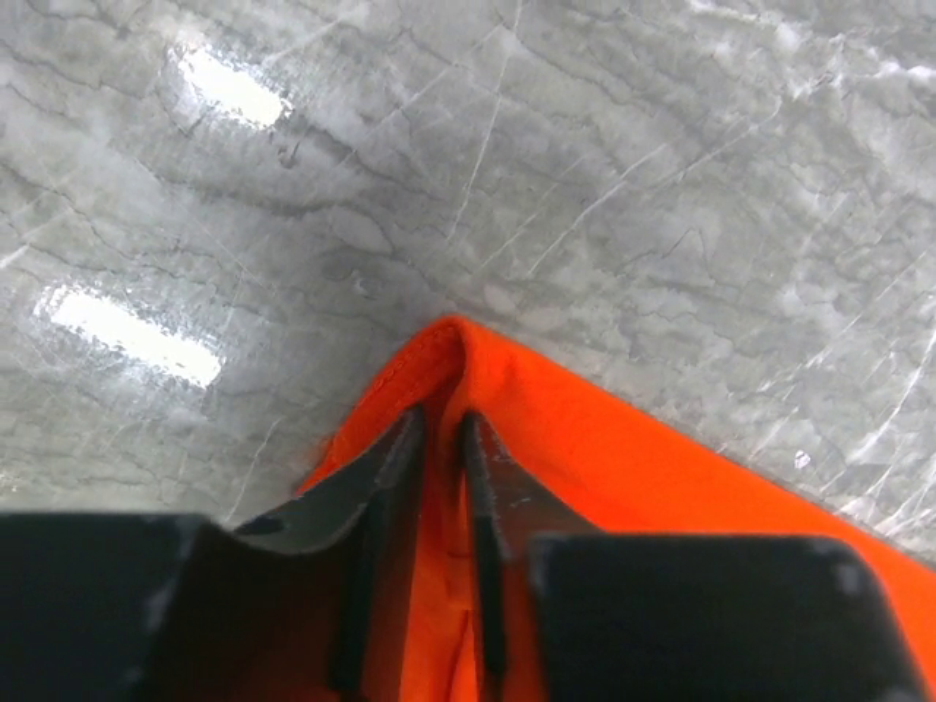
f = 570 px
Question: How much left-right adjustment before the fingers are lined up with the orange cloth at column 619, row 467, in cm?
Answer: right: 5.2

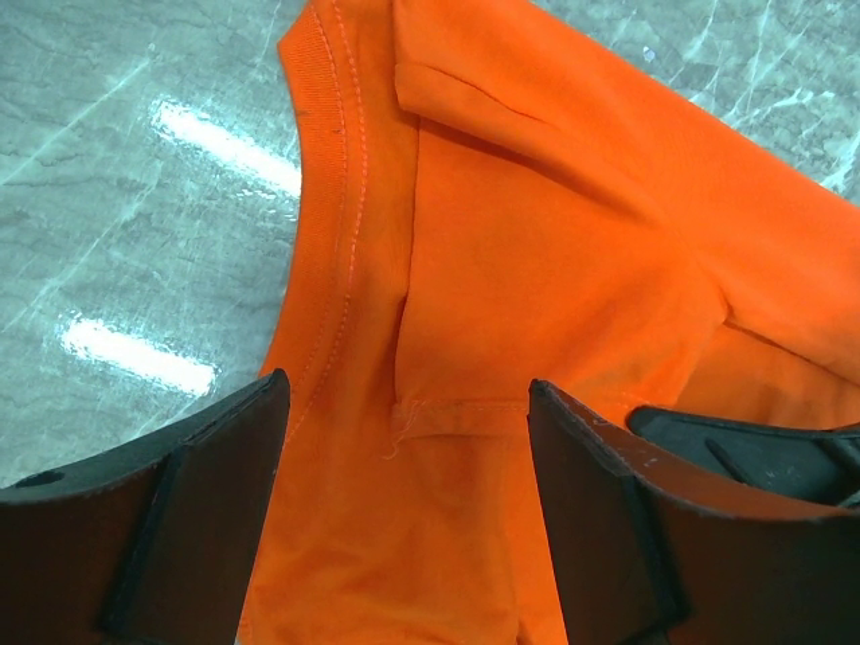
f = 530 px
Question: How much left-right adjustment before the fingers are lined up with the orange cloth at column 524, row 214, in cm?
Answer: right: 4.9

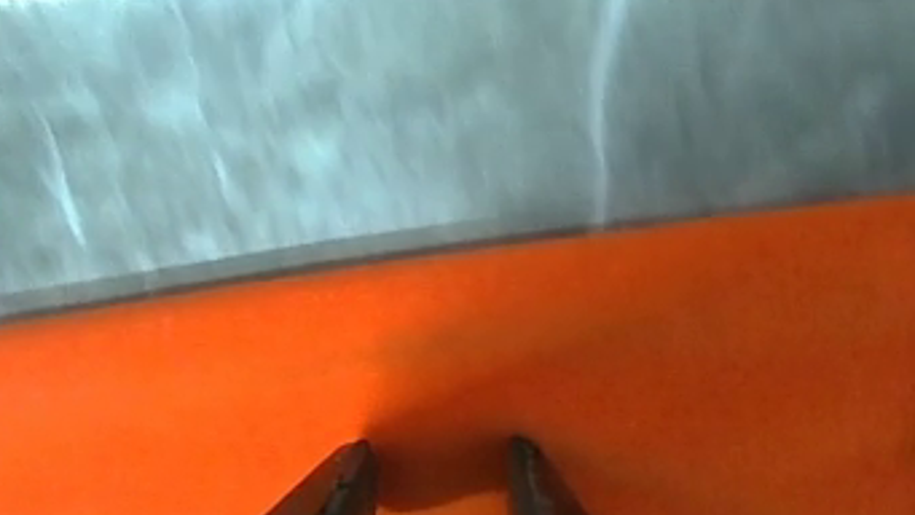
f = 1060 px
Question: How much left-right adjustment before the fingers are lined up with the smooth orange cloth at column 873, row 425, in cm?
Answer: right: 5.7

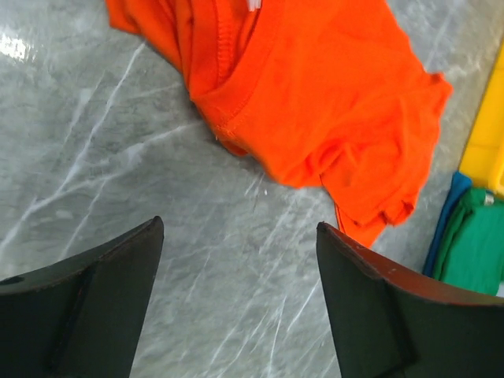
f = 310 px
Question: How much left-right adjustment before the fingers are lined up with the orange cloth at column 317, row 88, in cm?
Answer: right: 5.5

